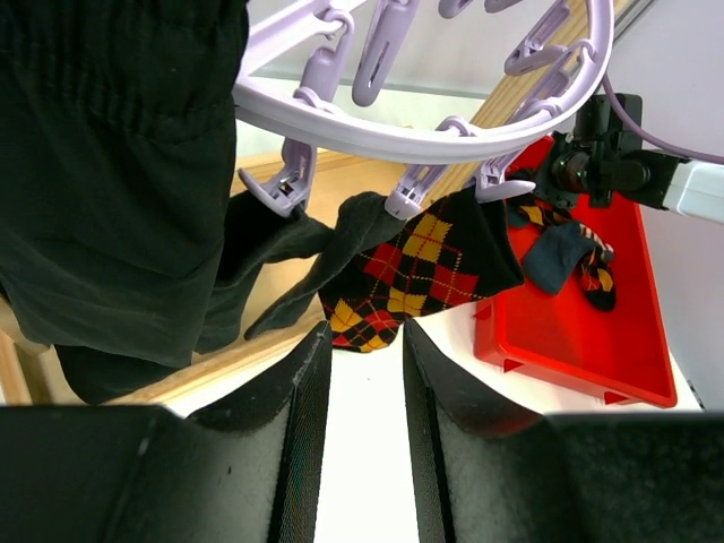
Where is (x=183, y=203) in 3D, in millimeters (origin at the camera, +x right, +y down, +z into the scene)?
(-58, -22, 139)

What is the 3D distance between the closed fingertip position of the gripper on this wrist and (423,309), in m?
0.20

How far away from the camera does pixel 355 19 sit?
0.69 metres

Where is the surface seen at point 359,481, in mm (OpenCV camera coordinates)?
(-10, 224, 476)

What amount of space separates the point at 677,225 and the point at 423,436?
87.8cm

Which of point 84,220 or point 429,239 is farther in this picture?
point 429,239

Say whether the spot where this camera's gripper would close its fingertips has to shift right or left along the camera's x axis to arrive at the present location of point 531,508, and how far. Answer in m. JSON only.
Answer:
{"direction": "right", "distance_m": 0.017}

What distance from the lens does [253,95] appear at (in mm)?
139

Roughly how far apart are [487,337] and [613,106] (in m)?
0.31

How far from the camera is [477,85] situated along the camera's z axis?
0.89 metres

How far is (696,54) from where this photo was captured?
734 mm

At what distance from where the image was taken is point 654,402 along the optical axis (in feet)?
1.91

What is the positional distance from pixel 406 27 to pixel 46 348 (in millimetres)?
426

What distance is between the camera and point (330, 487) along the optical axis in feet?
1.50

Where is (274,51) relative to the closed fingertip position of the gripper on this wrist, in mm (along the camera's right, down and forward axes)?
(-33, -101, 14)

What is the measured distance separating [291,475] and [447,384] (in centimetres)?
3.5

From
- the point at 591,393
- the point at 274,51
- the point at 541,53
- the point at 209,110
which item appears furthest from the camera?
the point at 591,393

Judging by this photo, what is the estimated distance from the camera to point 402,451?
50.8 centimetres

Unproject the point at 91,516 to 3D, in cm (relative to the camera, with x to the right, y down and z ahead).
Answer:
(-1.9, 1.6, 3.0)

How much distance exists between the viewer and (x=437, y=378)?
3.69 inches

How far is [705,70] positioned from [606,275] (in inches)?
14.66

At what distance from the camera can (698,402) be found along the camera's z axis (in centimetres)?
76.4

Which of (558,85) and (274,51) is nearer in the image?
(274,51)

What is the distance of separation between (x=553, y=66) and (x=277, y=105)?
20.3 centimetres

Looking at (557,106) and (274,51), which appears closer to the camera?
(274,51)

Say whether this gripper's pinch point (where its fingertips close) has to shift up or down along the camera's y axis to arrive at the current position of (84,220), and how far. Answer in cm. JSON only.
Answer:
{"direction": "up", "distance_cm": 3.6}

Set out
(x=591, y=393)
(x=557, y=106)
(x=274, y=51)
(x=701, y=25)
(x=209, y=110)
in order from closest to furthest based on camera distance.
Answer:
(x=209, y=110) → (x=274, y=51) → (x=557, y=106) → (x=591, y=393) → (x=701, y=25)
